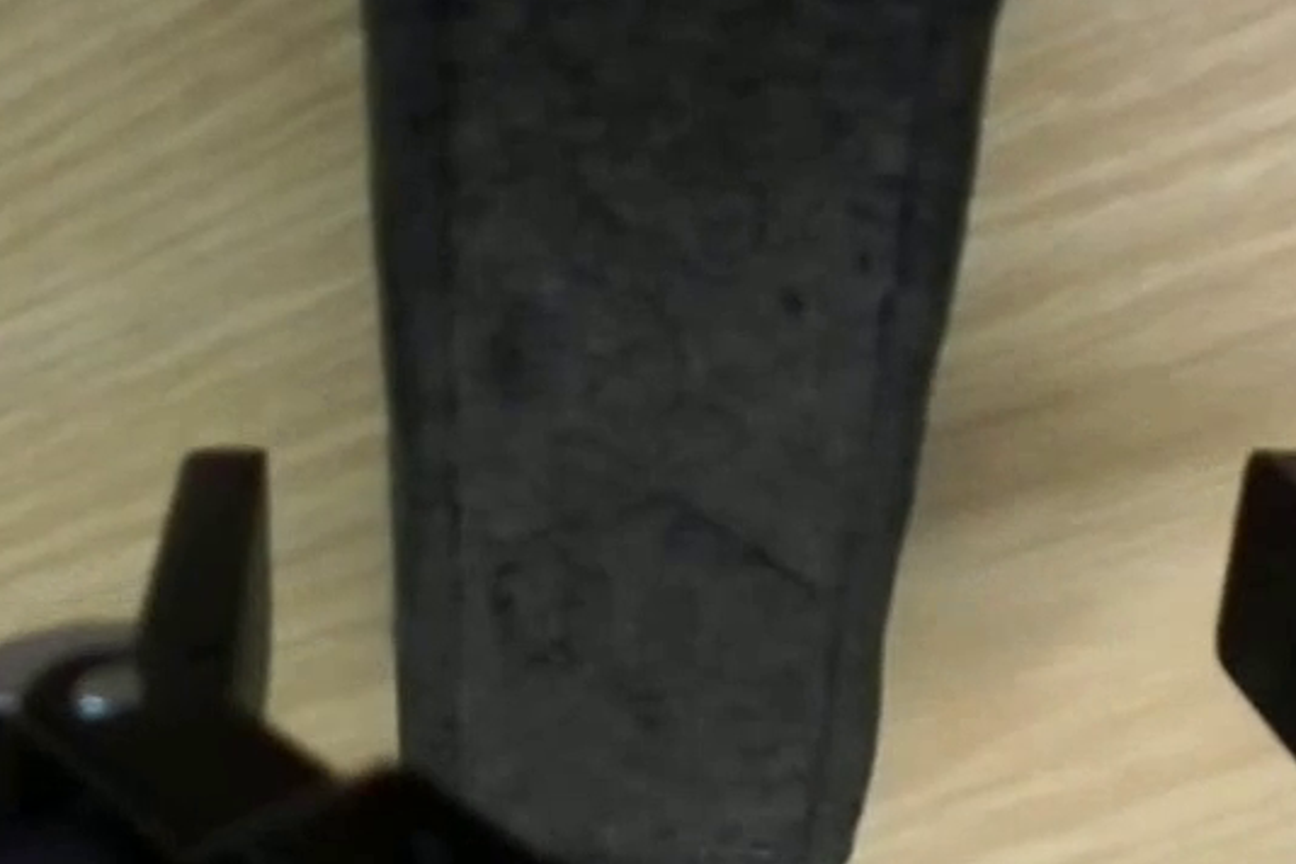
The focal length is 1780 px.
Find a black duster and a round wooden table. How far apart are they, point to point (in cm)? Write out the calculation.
Black duster: at (685, 236), depth ≈ 15.1 cm
Round wooden table: at (6, 338), depth ≈ 18.6 cm
Difference across the image ≈ 6.6 cm
Depth difference = 18.6 − 15.1 = 3.5 cm
Straight-line distance = √(difference across the image² + depth difference²) = √(6.6² + 3.5²) = 7.5 cm
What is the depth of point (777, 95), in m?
0.14
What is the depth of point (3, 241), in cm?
17.9
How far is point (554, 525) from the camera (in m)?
0.17
